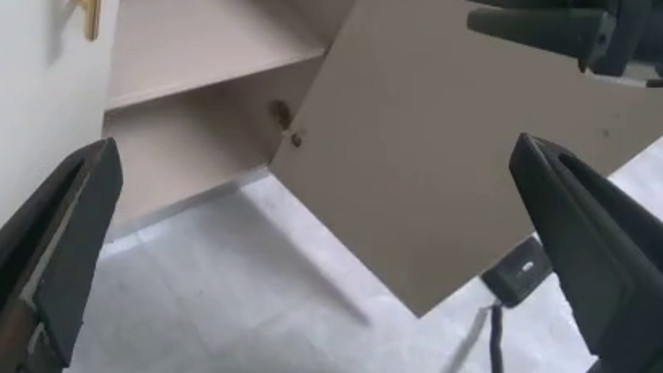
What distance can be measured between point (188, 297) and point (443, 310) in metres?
0.545

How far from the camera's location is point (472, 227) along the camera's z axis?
0.784m

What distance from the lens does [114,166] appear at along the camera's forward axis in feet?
0.411

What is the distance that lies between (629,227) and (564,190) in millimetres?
14

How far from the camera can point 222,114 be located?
3.400 ft

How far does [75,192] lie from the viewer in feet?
0.337

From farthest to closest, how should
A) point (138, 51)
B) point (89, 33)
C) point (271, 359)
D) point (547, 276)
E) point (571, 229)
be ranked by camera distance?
point (547, 276), point (271, 359), point (138, 51), point (89, 33), point (571, 229)

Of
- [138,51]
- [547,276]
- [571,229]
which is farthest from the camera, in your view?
[547,276]

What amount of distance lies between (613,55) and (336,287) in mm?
782

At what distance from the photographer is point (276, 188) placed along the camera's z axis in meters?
1.102

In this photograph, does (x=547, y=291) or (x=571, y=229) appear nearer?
(x=571, y=229)

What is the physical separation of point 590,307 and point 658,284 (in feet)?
0.057

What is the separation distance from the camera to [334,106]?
85.8 centimetres

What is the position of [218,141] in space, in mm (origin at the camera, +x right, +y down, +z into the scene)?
(-219, -86, 1000)

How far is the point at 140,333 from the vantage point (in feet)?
2.743

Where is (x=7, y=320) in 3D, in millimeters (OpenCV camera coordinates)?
(-49, 20, 76)

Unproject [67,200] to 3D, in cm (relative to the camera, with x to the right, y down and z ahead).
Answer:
(-5.3, 0.3, 10.1)

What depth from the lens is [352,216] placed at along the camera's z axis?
92.7cm

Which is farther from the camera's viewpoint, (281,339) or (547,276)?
(547,276)

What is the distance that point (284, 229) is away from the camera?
1059 mm

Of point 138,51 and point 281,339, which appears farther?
point 281,339

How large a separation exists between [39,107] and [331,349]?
0.679m

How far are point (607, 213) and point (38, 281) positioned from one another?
0.106 m
